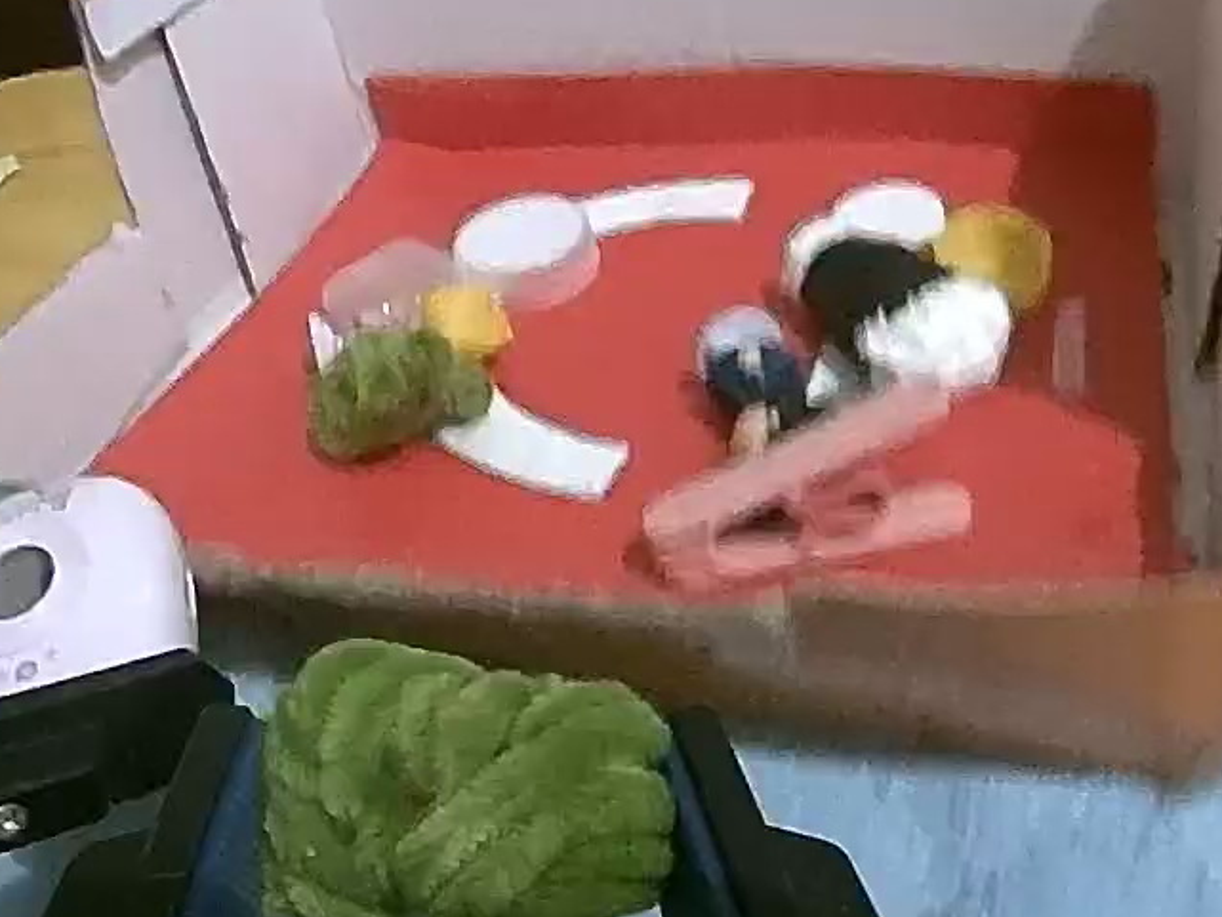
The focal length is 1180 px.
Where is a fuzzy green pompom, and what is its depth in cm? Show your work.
Location: (389, 389)
Endpoints: (310, 415), (465, 357)
Apparent size = √((465 - 310)² + (415 - 357)²) = 165 px
Physical size ≈ 3.8 cm
Depth = focal length · physical size / apparent size = 1180 · 3.8 / 165 = 27.2 cm
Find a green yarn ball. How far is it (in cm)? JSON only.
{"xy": [454, 794], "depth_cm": 10.3}
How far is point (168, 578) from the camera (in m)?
0.165
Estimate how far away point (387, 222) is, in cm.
37.4
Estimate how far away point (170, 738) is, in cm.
14.3
